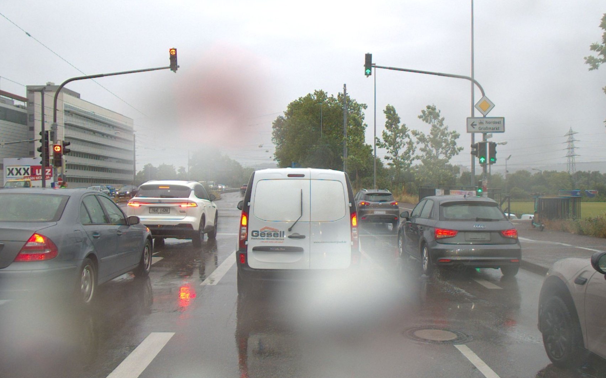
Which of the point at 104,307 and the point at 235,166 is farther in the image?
the point at 235,166

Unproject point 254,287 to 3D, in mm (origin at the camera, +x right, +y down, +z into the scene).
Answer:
(-633, 1235, 7616)

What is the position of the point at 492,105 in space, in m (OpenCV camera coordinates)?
(7.63, -3.20, 23.01)

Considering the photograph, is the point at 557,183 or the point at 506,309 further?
the point at 557,183

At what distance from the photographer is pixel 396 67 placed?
23287mm

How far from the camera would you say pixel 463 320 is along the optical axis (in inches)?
377

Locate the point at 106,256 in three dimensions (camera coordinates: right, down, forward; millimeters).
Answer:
(-2566, 837, 7608)

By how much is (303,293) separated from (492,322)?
393 cm

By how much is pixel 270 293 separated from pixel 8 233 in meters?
3.17

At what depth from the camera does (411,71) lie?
2312cm

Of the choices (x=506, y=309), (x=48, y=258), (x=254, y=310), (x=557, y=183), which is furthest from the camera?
(x=557, y=183)

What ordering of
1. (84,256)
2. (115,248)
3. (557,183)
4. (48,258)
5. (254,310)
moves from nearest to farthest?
(48,258) → (84,256) → (254,310) → (115,248) → (557,183)

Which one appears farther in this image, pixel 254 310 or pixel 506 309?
pixel 506 309

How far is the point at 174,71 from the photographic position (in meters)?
22.6

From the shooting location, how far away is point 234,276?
763 centimetres

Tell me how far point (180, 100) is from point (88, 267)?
827 cm

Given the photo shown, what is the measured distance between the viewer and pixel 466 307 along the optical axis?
31.1 ft

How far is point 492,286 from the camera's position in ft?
31.0

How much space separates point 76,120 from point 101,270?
17.1m

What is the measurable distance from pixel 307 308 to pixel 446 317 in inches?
124

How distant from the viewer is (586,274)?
4.72m

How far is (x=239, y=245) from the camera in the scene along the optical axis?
774 cm

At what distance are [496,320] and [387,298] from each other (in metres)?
2.93
